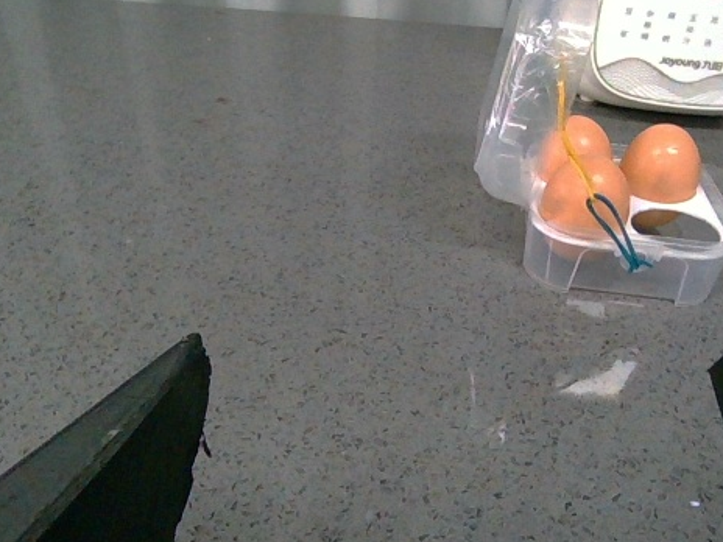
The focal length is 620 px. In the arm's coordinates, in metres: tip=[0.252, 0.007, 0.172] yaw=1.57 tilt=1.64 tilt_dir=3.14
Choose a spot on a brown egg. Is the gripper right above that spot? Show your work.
Brown egg: at (588, 136)
Where the gripper would land: below the picture
Error right in the picture ≈ 0.090 m
Error up in the picture ≈ 0.235 m
Picture right, in the arm's axes = (cos(yaw), sin(yaw)) = (cos(1.57), sin(1.57)) = (0.001, 1.000)
Picture up, in the arm's axes = (-sin(yaw), cos(yaw)) = (-1.000, 0.001)
Move = error right × picture right + error up × picture up = 0.090 × (0.001, 1.000) + 0.235 × (-1.000, 0.001) = (-0.235, 0.090) m
Goal = tip + move = (0.252, 0.007) + (-0.235, 0.090) = (0.017, 0.097) m
Length of the move = √((-0.235)² + 0.090²) = 0.252 m
Lined up (within 0.02 m)? 0.252 ≥ 0.02, so no
